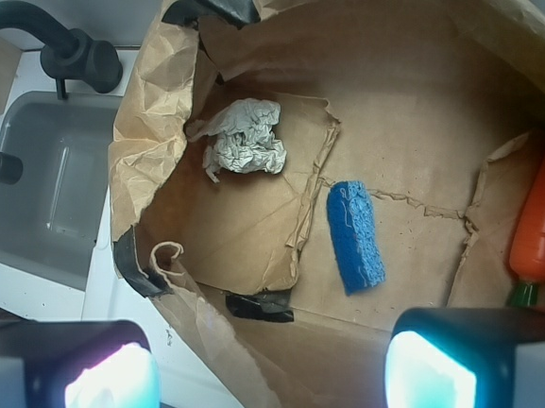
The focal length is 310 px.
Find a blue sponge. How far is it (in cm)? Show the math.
Position in the image: (354, 235)
Endpoints: (344, 181), (365, 290)
Size in the image = √((365 − 344)² + (290 − 181)²) = 111 px
True size ≈ 6.8 cm
Depth = focal length × true size ÷ size in the image = 310 × 6.8 ÷ 111 = 19.0 cm
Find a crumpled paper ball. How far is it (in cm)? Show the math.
Position in the image: (243, 137)
Endpoints: (234, 103), (244, 173)
Size in the image = √((244 − 234)² + (173 − 103)²) = 71 px
True size ≈ 4.8 cm
Depth = focal length × true size ÷ size in the image = 310 × 4.8 ÷ 71 = 21.0 cm
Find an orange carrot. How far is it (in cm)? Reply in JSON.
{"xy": [543, 222], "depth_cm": 17.0}
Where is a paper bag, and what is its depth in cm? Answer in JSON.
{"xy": [147, 113], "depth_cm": 13.5}
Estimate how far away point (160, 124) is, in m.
0.136
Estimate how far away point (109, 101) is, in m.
0.288
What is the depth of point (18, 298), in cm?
30.3
